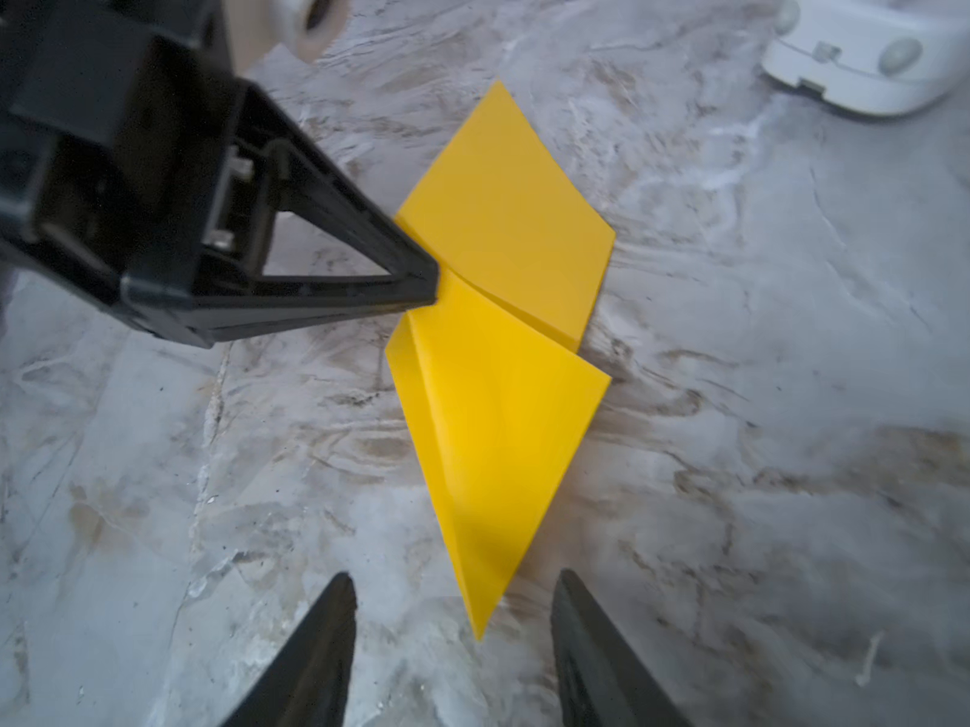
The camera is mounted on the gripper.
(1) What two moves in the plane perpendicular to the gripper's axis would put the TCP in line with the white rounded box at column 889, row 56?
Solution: Right 21.4 centimeters, then up 12.2 centimeters.
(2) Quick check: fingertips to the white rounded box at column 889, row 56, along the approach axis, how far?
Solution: About 17.6 centimeters.
